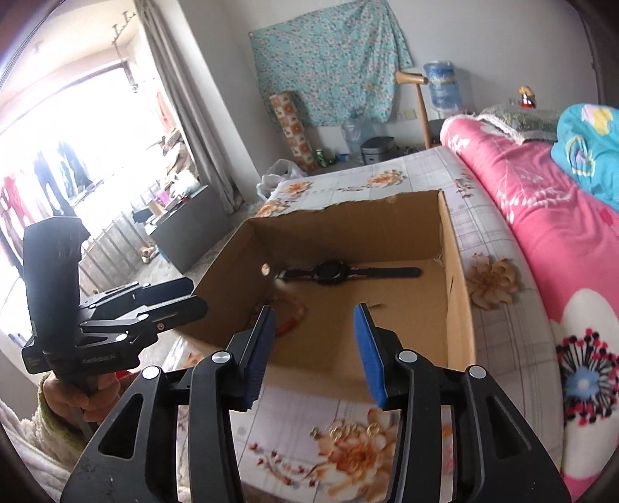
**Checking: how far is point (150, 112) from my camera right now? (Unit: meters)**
1.796 meters

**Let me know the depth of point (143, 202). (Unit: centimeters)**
207.9 centimeters

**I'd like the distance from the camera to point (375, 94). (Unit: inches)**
64.1 inches

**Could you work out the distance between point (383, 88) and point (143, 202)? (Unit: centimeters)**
264.4 centimeters

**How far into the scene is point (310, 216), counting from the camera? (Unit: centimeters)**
34.2 centimeters

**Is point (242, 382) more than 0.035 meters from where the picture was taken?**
yes

